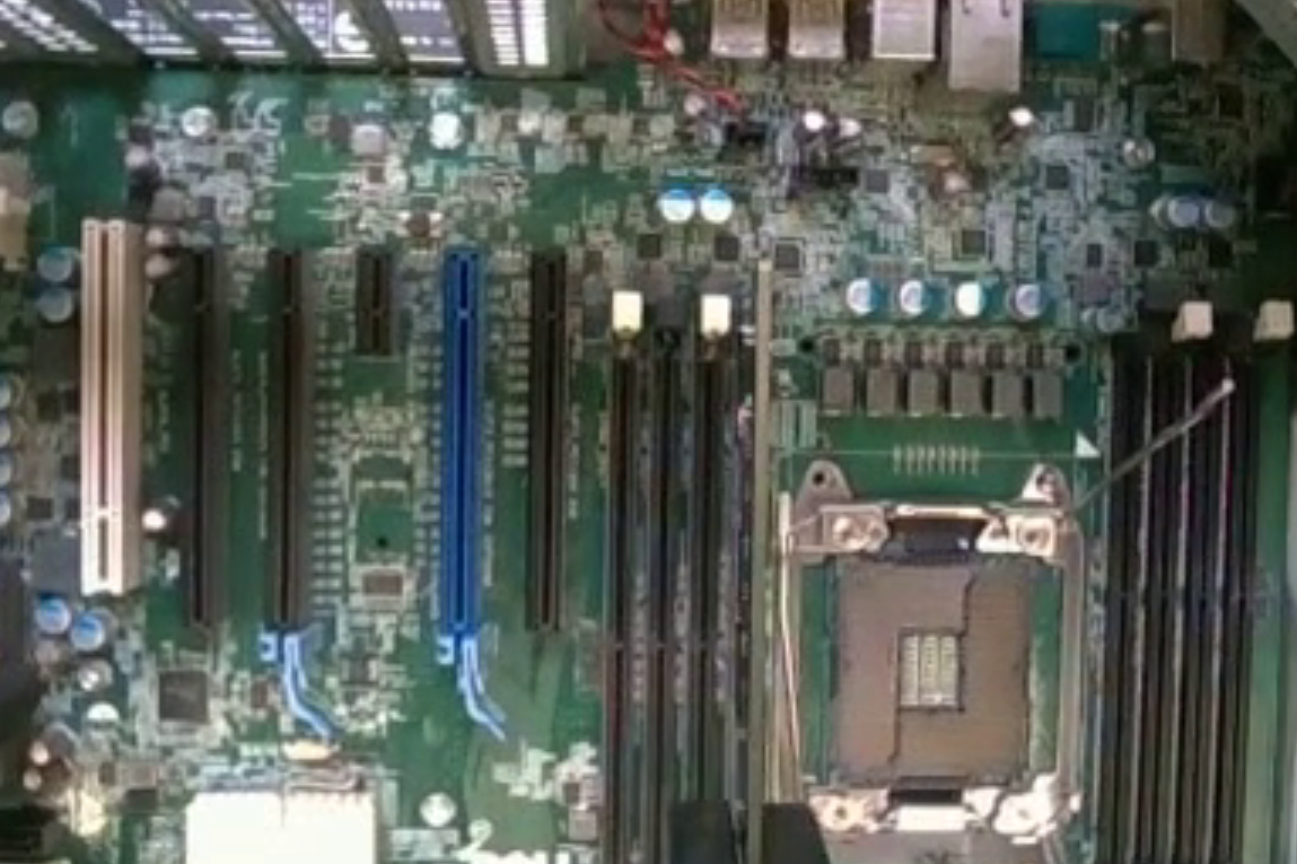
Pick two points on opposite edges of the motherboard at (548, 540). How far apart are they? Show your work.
Actual span: about 31.0 cm
Edges: (16, 576), (1283, 491)
Span in the image = sqrt((1283 - 16)^2 + (576 - 491)^2) = 1270 px
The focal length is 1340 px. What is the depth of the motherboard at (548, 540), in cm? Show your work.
Distance = focal length * actual span / span in the image = 1340 * 31.0 / 1270 = 32.7 cm
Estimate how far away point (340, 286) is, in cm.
32.0
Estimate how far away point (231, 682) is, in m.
0.322
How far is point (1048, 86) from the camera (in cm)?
32.7
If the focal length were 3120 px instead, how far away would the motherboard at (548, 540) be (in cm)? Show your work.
Distance = focal length * actual span / span in the image = 3120 * 31.0 / 1270 = 76.2 cm
